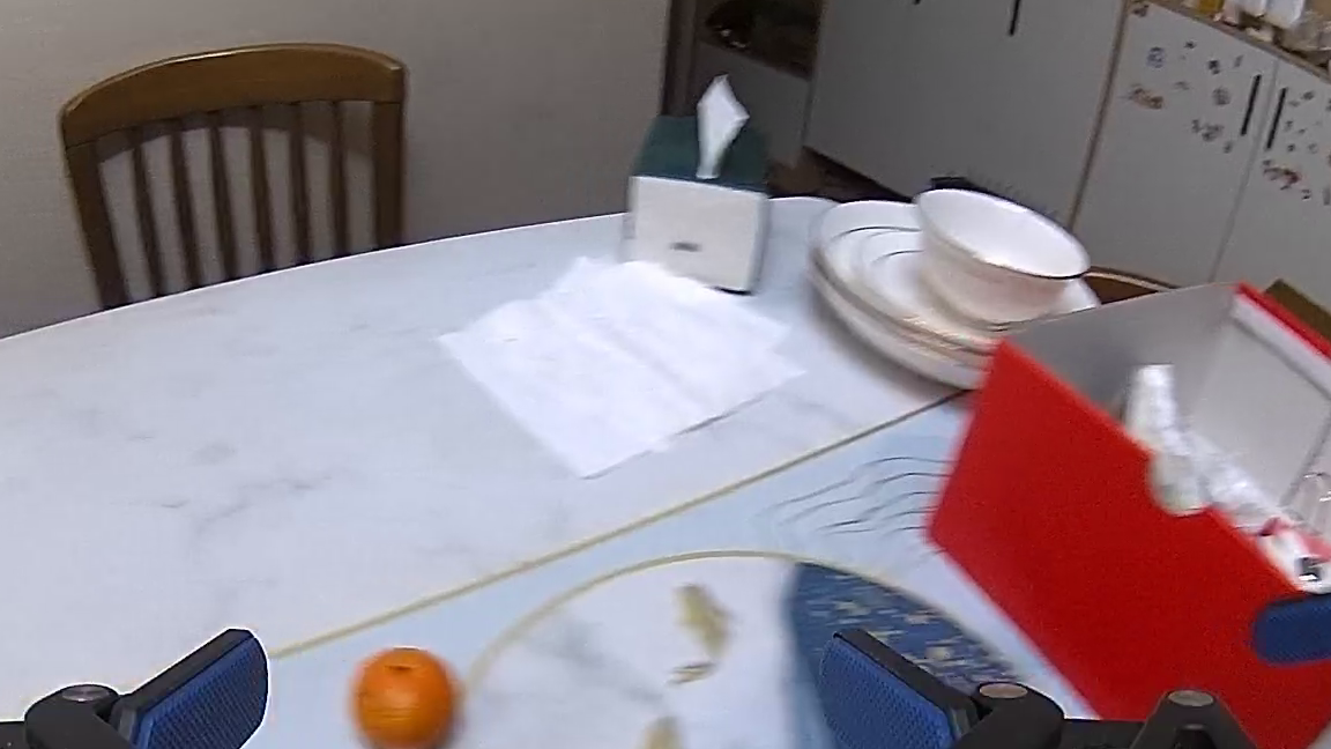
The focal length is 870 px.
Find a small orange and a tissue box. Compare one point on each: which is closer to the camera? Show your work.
Small orange: pixel (404, 698), depth ≈ 27.1 cm
Tissue box: pixel (698, 205), depth ≈ 52.8 cm
Comparison: 27.1 < 52.8
Answer: small orange
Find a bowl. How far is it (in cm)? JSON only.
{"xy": [958, 286], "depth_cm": 46.0}
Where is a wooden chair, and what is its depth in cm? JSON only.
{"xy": [231, 170], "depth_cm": 109.0}
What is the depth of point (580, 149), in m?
1.367
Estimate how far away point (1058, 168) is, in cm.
184.8
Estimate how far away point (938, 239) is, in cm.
45.3
